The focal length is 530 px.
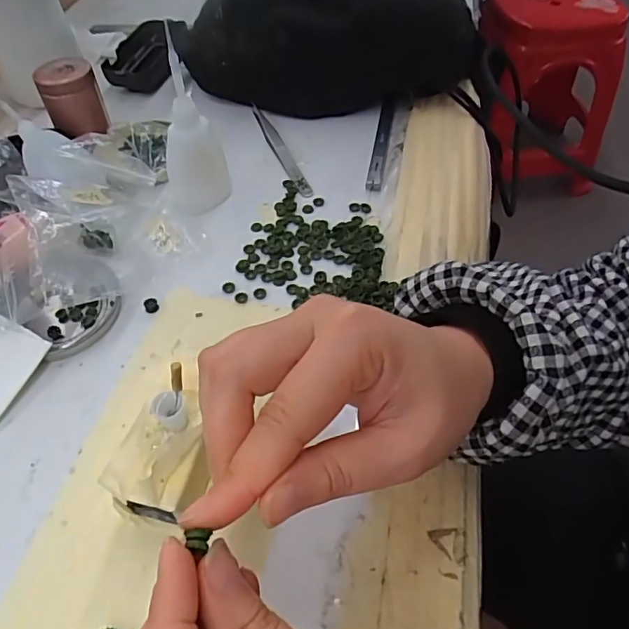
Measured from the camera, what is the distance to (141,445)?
9.55 inches

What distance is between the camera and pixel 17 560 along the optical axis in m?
0.244

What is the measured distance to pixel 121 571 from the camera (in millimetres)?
241

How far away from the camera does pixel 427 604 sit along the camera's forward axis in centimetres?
23.2

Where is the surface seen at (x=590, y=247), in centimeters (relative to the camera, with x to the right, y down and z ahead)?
(103.7, -25.5, 202.9)

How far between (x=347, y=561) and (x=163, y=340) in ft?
0.534

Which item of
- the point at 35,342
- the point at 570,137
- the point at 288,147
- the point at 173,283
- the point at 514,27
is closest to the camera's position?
the point at 35,342

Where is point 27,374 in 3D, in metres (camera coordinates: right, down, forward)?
(-0.164, 0.034, 0.299)

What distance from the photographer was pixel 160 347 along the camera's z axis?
1.041 ft

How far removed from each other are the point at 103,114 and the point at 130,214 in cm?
11.7

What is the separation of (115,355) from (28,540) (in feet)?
0.348

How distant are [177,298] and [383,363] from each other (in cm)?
19.2

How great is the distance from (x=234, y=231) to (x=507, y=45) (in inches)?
47.53

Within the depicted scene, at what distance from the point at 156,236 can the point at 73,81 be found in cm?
15.2

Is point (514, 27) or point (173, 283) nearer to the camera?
point (173, 283)

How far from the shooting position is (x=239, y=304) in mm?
336

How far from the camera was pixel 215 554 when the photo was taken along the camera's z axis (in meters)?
0.162

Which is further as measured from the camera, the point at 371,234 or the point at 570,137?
the point at 570,137

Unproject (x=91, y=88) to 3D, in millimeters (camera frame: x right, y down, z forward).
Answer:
(-180, -182, 417)

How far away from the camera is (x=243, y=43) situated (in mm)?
415

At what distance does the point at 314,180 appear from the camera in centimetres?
40.8

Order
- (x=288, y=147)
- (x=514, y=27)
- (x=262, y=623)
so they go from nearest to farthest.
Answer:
(x=262, y=623) → (x=288, y=147) → (x=514, y=27)

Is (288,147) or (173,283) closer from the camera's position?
(173,283)
